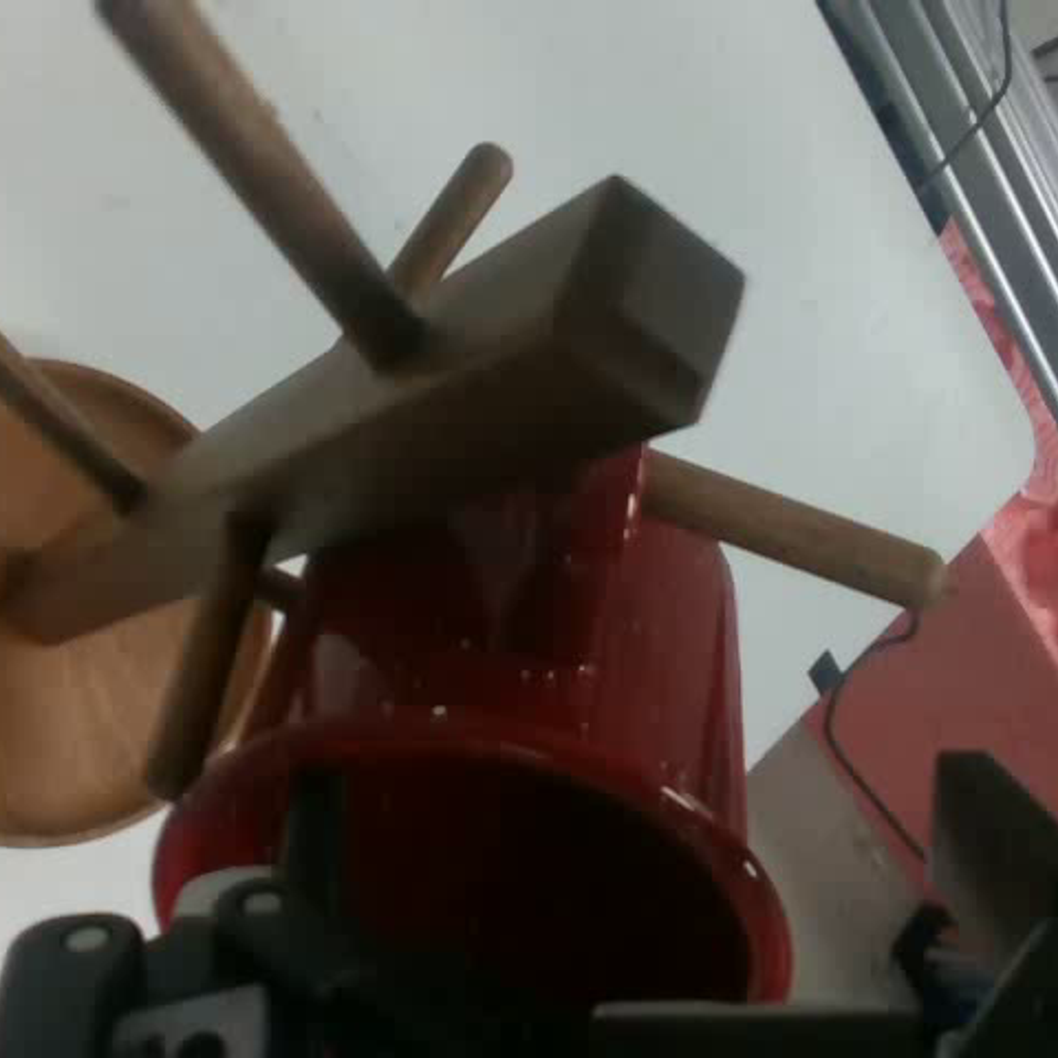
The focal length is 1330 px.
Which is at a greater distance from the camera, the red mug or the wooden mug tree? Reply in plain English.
The red mug is further away.
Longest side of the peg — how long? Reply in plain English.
It's about 4.3cm long.
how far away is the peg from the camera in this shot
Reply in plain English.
19.0cm from the camera.
